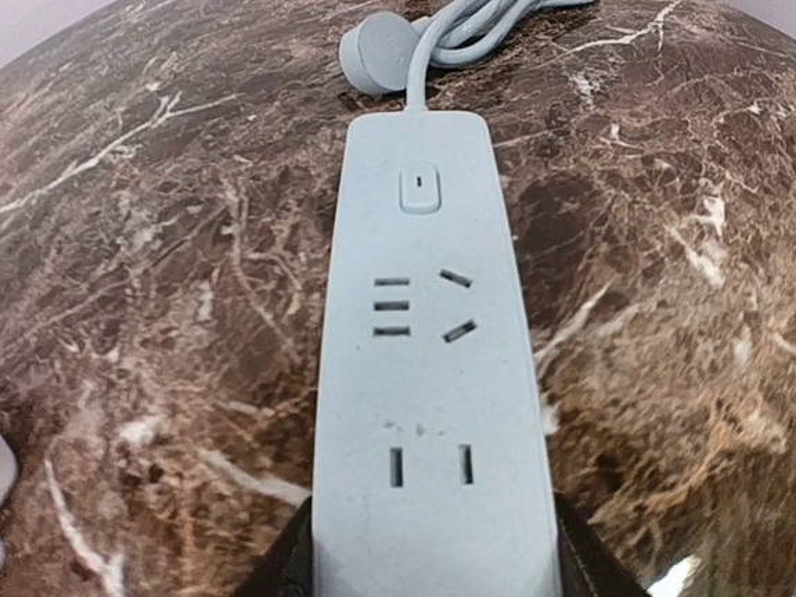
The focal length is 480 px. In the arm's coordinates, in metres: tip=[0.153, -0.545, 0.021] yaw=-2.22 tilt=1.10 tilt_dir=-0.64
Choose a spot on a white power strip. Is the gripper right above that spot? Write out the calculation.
White power strip: pixel (435, 497)
Going straight down, the gripper lands at: (442, 519)
Offset right in the picture ≈ -0.001 m
Offset up in the picture ≈ 0.001 m
Picture right, in the arm's axes = (cos(yaw), sin(yaw)) = (cos(-2.22), sin(-2.22)) = (-0.605, -0.797)
Picture up, in the arm's axes = (-sin(yaw), cos(yaw)) = (0.797, -0.605)
Move = offset right · picture right + offset up · picture up = -0.001 · (-0.605, -0.797) + 0.001 · (0.797, -0.605) = (0.001, 0.000) m
Goal = tip + move = (0.153, -0.545) + (0.001, 0.000) = (0.154, -0.545) m
Length of the move = √(0.001² + 0.000²) = 0.001 m
Lined up (within 0.02 m)? 0.001 < 0.02, so yes
